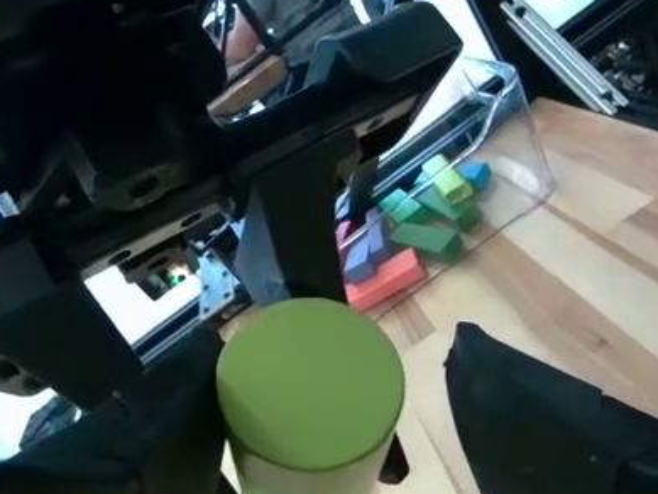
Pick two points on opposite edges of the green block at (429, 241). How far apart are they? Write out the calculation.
Actual size ≈ 6.7 cm
Endpoints: (391, 234), (462, 248)
Size in the image = sqrt((462 - 391)^2 + (248 - 234)^2) = 72 px
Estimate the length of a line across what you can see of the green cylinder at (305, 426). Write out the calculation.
Actual size ≈ 2.6 cm
Endpoints: (231, 445), (401, 404)
Size in the image = sqrt((401 - 231)^2 + (445 - 404)^2) = 175 px
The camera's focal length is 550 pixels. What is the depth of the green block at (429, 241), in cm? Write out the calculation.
Depth = focal length * actual size / size in the image = 550 * 6.7 / 72 = 51.2 cm
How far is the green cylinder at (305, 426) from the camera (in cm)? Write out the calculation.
Depth = focal length * actual size / size in the image = 550 * 2.6 / 175 = 8.2 cm
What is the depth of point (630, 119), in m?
0.46
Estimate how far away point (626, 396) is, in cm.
29.1
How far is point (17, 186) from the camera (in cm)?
11.7
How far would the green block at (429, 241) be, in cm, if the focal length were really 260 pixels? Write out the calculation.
Depth = focal length * actual size / size in the image = 260 * 6.7 / 72 = 24.2 cm
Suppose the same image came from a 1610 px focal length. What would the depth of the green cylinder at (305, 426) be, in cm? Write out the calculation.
Depth = focal length * actual size / size in the image = 1610 * 2.6 / 175 = 23.9 cm
